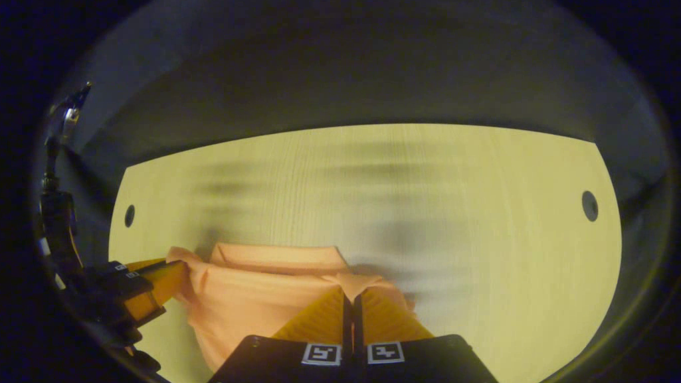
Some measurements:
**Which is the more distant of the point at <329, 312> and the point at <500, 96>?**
The point at <500, 96>

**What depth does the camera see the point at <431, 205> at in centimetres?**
Around 23.2 centimetres

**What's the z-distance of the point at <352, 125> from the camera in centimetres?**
Around 30.0 centimetres

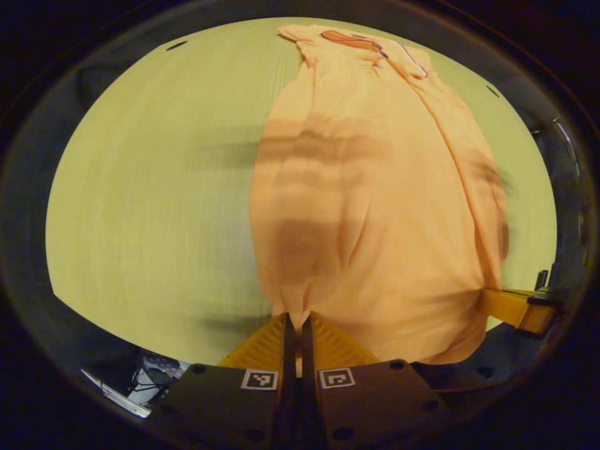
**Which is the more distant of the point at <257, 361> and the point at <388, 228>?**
The point at <388, 228>

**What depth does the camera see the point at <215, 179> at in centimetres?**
Around 14.3 centimetres

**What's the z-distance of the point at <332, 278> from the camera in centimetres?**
Around 13.2 centimetres

